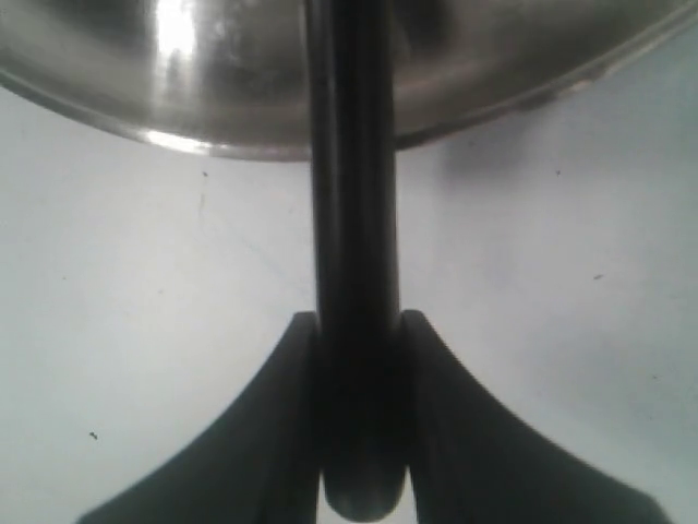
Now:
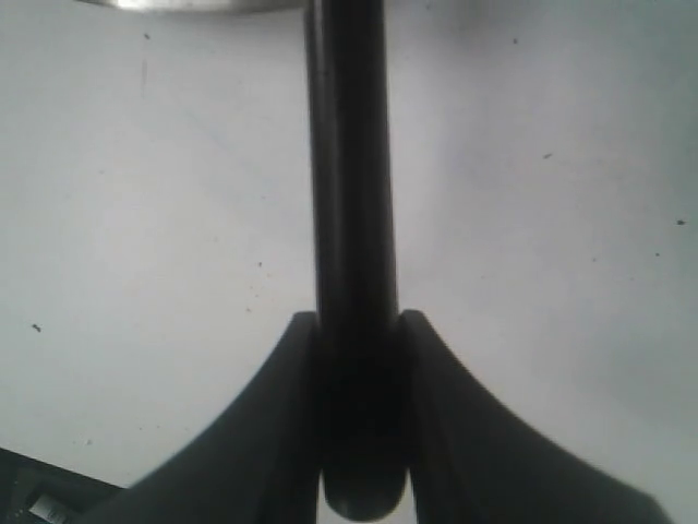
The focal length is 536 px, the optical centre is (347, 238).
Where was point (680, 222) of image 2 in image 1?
out of view
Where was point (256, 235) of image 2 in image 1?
hidden
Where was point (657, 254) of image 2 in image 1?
out of view
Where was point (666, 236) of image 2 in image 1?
out of view
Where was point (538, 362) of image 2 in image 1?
hidden
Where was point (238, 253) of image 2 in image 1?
hidden
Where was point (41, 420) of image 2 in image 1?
out of view
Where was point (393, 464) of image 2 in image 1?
on the gripper
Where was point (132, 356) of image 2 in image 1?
hidden
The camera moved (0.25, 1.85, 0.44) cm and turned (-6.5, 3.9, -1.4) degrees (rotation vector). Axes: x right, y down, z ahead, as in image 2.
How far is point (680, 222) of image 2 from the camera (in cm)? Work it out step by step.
In image 1: out of view, so can't triangulate
Depth by eye ~ 13.1 cm
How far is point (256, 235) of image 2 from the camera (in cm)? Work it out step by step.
In image 1: hidden, so can't triangulate
Depth by eye ~ 15.0 cm
